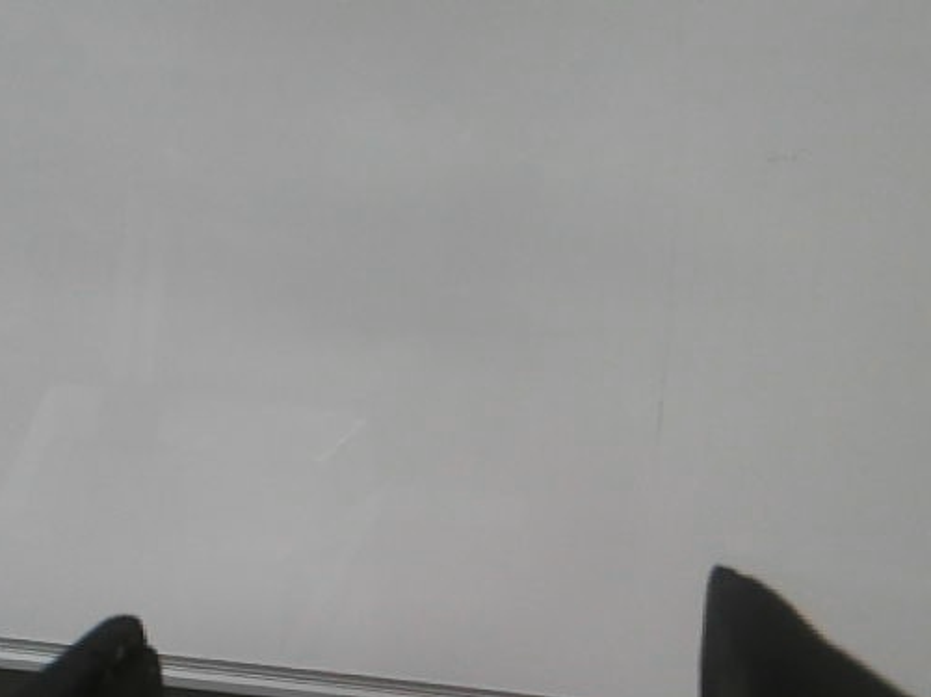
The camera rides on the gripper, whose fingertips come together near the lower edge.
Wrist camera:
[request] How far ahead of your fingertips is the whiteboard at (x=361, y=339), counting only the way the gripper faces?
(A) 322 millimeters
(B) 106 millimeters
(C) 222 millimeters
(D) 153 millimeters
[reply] (C)
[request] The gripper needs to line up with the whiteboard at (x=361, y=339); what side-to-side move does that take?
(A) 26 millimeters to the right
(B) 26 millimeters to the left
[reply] (B)
